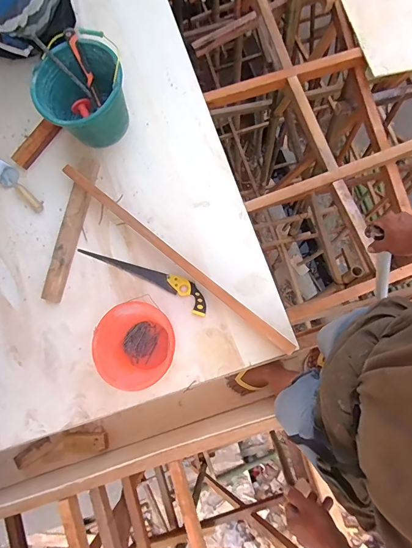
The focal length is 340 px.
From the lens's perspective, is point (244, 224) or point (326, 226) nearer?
point (244, 224)

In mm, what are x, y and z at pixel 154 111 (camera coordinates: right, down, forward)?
(-197, -626, 1325)

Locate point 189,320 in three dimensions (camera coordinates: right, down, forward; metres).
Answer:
(-0.055, 0.156, 1.159)

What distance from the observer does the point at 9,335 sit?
3.965 feet

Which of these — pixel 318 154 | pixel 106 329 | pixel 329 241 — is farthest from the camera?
pixel 329 241

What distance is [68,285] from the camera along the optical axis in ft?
3.99

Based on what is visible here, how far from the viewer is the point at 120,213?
116.9 centimetres

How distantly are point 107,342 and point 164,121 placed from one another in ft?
2.79

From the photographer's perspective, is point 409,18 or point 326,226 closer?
point 409,18

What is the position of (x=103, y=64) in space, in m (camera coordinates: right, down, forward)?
(-0.350, -0.714, 1.168)

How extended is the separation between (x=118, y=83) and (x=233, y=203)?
1.778 ft

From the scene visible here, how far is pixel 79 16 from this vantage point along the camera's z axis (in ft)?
4.65

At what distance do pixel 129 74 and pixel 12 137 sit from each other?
524mm

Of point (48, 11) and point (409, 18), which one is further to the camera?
point (409, 18)

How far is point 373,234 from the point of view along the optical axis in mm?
694

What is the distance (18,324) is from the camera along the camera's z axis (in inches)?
47.70

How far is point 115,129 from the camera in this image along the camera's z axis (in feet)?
4.00

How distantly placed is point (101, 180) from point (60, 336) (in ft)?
1.92

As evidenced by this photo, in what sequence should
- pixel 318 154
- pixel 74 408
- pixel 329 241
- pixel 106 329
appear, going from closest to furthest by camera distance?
pixel 106 329 < pixel 74 408 < pixel 318 154 < pixel 329 241

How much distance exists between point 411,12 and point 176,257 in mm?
1341

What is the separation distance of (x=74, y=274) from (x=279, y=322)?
0.73m

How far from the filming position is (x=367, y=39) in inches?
52.49

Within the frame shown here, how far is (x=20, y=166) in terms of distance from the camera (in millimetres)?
1303
